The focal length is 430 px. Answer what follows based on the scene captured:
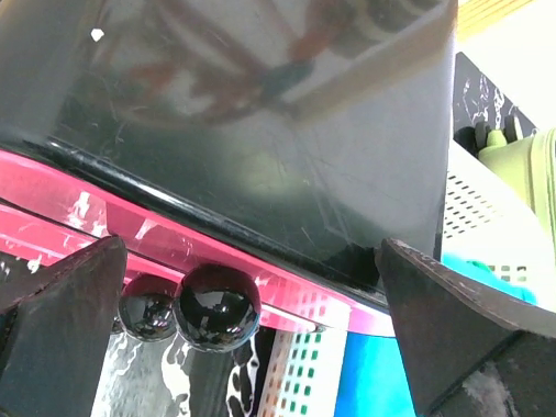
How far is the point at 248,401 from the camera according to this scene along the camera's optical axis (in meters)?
0.318

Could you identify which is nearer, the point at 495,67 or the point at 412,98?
the point at 412,98

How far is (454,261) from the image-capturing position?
365 millimetres

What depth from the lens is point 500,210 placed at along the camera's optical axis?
1.340 feet

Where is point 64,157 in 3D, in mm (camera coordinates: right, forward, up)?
(-52, 102, 12)

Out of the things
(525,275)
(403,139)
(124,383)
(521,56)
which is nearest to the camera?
(403,139)

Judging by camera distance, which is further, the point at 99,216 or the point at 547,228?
the point at 547,228

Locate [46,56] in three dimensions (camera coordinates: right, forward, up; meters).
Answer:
(-0.059, 0.104, 0.039)

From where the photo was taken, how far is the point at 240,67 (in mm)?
138

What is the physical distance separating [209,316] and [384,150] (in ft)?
0.303

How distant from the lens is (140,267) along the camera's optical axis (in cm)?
17.6

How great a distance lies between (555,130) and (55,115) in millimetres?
542

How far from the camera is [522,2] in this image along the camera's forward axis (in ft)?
1.330

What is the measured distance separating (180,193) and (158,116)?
0.022m

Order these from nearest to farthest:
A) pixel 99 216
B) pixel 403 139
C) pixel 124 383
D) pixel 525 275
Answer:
pixel 99 216, pixel 403 139, pixel 124 383, pixel 525 275

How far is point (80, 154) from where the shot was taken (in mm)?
103

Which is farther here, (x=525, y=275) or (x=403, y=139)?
(x=525, y=275)

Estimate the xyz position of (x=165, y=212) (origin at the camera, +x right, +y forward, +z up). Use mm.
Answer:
(-31, 115, -1)

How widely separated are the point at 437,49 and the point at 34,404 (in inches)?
8.56

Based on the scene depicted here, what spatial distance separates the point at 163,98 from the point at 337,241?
7.4 centimetres

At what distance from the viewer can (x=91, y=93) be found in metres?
0.107

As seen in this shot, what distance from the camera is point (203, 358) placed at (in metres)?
0.303

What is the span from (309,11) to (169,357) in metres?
0.232
